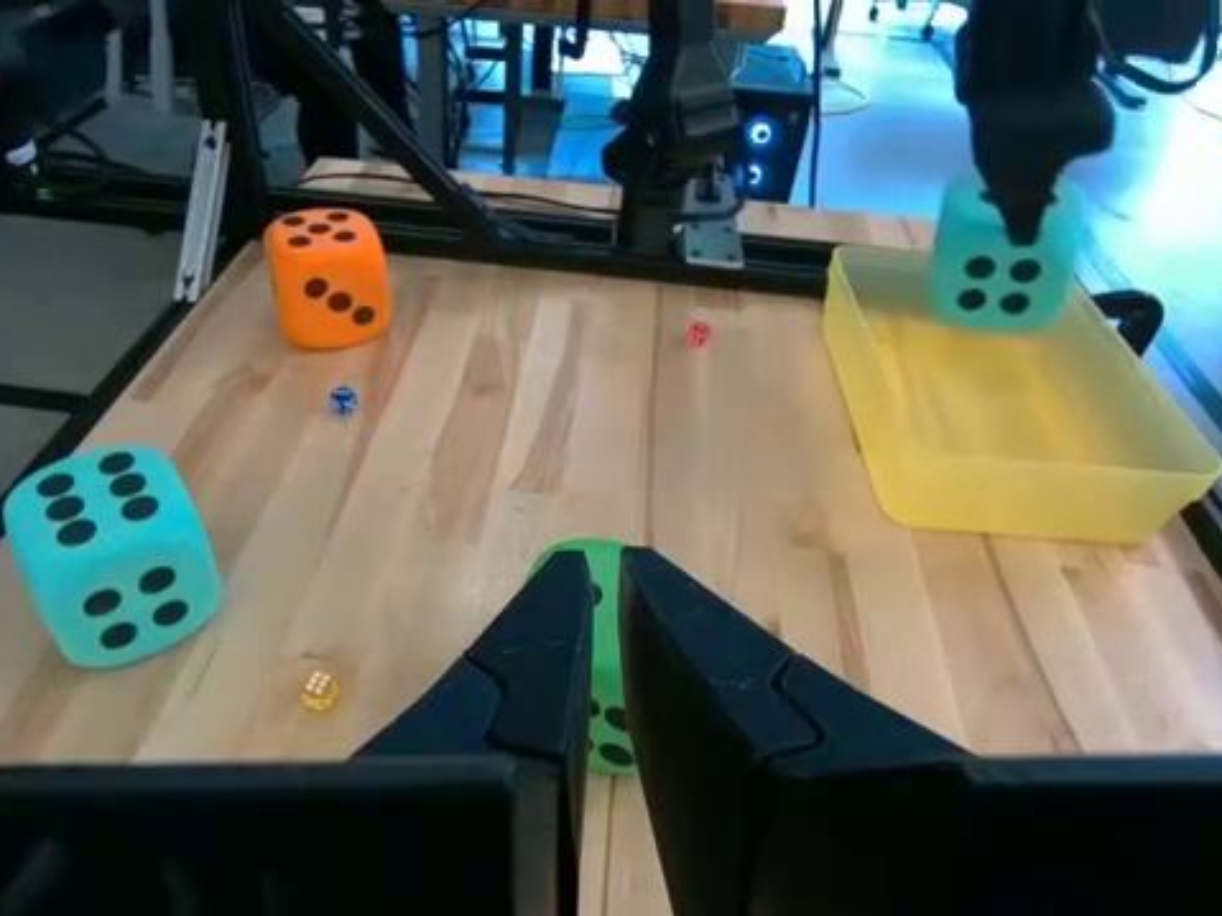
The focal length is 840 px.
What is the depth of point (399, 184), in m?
0.823
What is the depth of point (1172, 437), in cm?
51.3
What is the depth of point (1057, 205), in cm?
49.4
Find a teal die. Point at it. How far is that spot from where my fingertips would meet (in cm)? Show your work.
Where the fingertips would meet: at (618, 595), depth ≈ 10.9 cm
Teal die: at (103, 524), depth ≈ 38.5 cm
Forward = object depth - fingertip depth = 38.5 - 10.9 = 27.6 cm
Right of the fingertips ≈ -21.3 cm
Down from the fingertips ≈ 1.4 cm
Distance = √(forward² + right² + down²) = √(27.6² + (-21.3)² + 1.4²) = 34.9 cm
